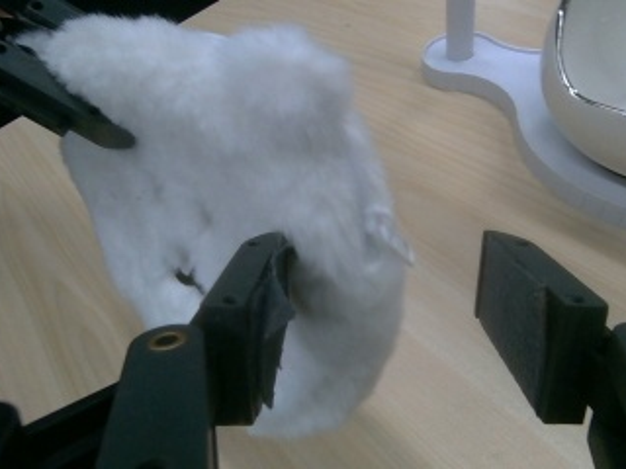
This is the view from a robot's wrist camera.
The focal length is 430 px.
range to the surface at x=296, y=184 (mm):
104
farther one between the surface at x=554, y=227 and the surface at x=186, y=196:
surface at x=554, y=227
measured depth of the surface at x=20, y=278 (mm):
304
range to the surface at x=368, y=28 (mm):
394
farther item, the surface at x=12, y=391 vs the surface at x=419, y=419:
surface at x=12, y=391
d(the surface at x=12, y=391, the surface at x=296, y=184) (mm):
243
